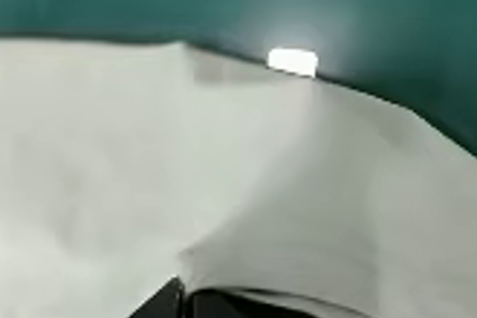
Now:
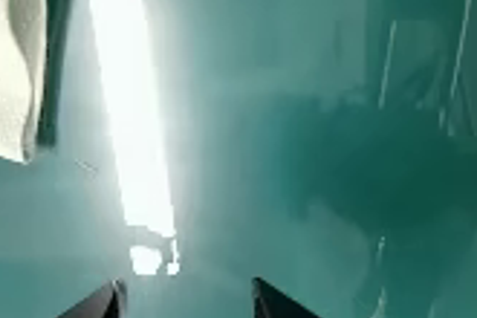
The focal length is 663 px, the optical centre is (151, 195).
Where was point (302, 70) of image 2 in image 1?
out of view
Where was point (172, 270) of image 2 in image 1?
out of view
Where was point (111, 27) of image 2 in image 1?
out of view
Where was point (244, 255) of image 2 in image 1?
out of view
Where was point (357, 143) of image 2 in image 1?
out of view
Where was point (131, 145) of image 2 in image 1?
out of view
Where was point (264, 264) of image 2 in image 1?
out of view
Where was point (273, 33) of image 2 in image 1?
out of view
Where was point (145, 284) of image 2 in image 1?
out of view
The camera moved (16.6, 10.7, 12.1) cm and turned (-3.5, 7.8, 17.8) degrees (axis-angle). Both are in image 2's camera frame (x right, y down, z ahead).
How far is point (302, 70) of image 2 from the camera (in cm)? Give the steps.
Match in image 1: out of view, so can't triangulate
Depth: about 19.4 cm
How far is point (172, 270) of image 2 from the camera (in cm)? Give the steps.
Match in image 1: out of view, so can't triangulate
Depth: about 22.7 cm
